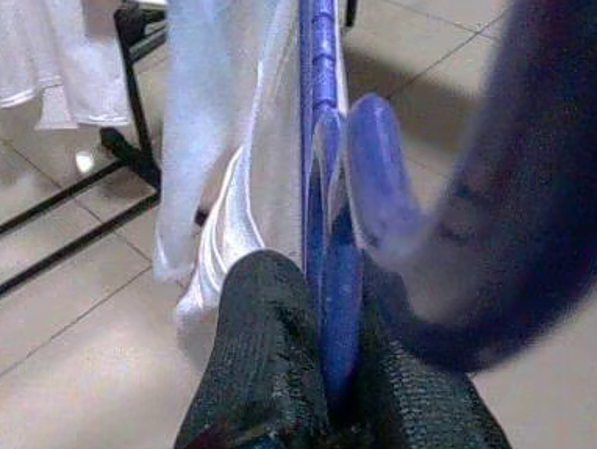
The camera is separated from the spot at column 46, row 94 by 108.5 cm.
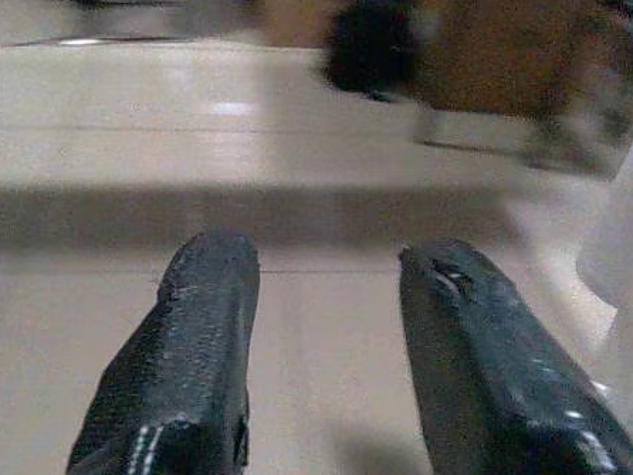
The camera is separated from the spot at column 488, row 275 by 7.9 cm.
